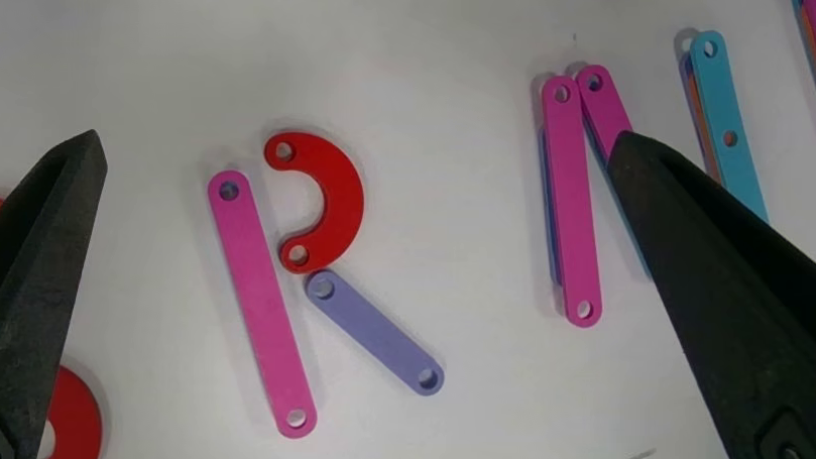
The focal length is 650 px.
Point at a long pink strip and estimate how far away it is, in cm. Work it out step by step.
Position in the image: (562, 101)
Edges: (558, 77), (583, 327)
Span in the image = √((583 - 558)² + (327 - 77)²) = 251 px
Physical span ≈ 13.0 cm
Depth = focal length · physical span / span in the image = 650 · 13.0 / 251 = 33.7 cm
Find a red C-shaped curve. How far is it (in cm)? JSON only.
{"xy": [298, 151], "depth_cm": 31.5}
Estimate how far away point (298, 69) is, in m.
0.320
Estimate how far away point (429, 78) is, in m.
0.332
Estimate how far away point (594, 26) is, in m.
0.348
